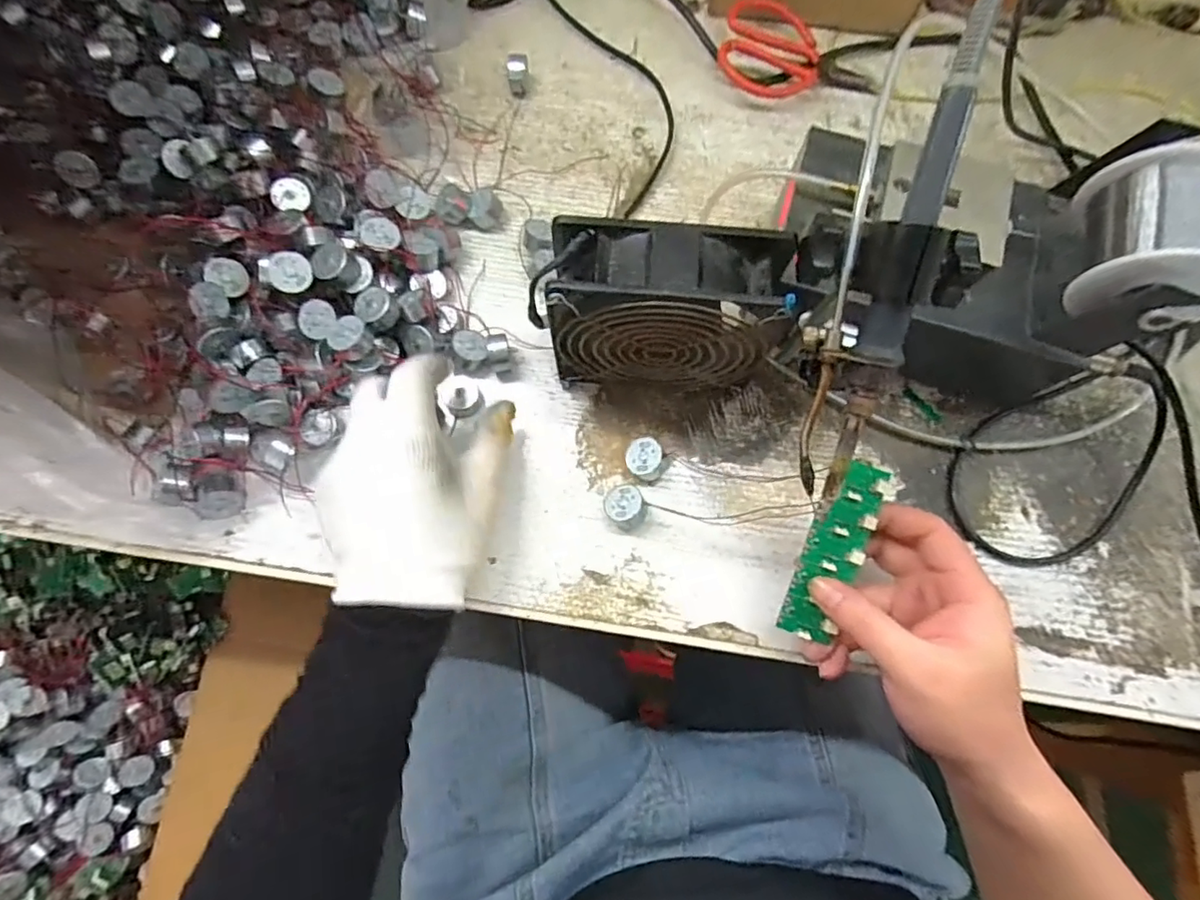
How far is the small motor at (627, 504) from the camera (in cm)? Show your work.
Endpoints: (624, 484), (624, 531)
True size ≈ 2.9 cm
Size in pixels = 531 - 484 = 47 px
Focal length ≈ 580 px
Distance = focal length × true size / size in pixels = 580 × 2.9 / 47 = 35.8 cm
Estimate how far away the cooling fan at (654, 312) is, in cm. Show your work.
Endpoints: (528, 289), (813, 304)
True size ≈ 16.2 cm
Size in pixels = √((813 - 528)² + (304 - 289)²) = 285 px
Distance = focal length × true size / size in pixels = 580 × 16.2 / 285 = 33.0 cm
